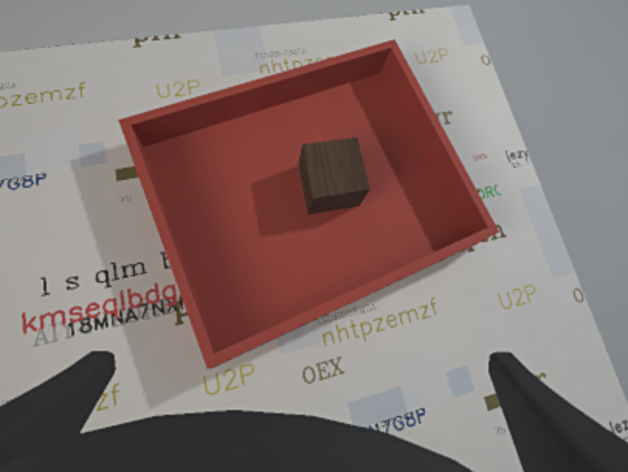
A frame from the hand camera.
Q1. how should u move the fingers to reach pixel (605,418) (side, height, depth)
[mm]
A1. right 210 mm, down 190 mm, forward 206 mm

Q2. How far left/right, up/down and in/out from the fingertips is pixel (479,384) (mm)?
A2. right 110 mm, down 159 mm, forward 207 mm

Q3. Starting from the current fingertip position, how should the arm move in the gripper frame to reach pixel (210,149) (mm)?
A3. left 97 mm, up 10 mm, forward 272 mm

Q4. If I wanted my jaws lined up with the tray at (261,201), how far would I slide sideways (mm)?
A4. left 56 mm

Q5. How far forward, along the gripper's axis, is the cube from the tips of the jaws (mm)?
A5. roughly 232 mm

